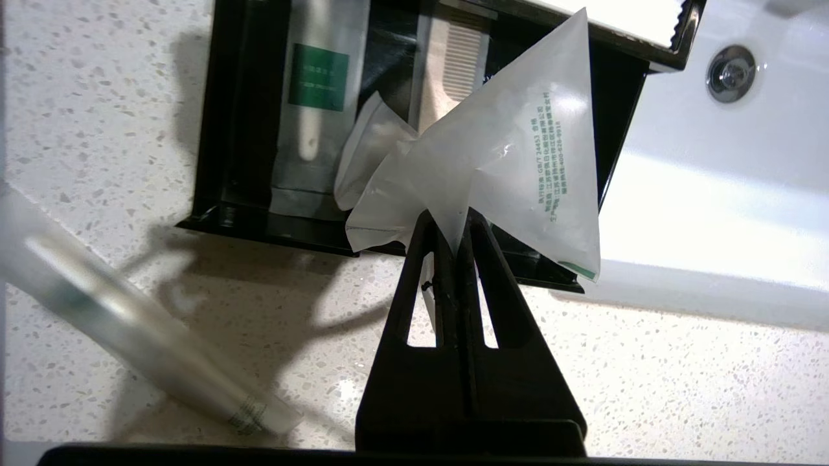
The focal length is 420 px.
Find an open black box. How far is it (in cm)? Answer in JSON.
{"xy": [224, 129], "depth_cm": 21.2}
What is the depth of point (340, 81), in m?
0.21
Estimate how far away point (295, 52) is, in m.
0.21
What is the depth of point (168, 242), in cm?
23.9
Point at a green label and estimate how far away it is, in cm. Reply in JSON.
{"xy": [316, 98], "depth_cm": 21.3}
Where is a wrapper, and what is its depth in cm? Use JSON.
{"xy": [456, 68], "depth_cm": 22.8}
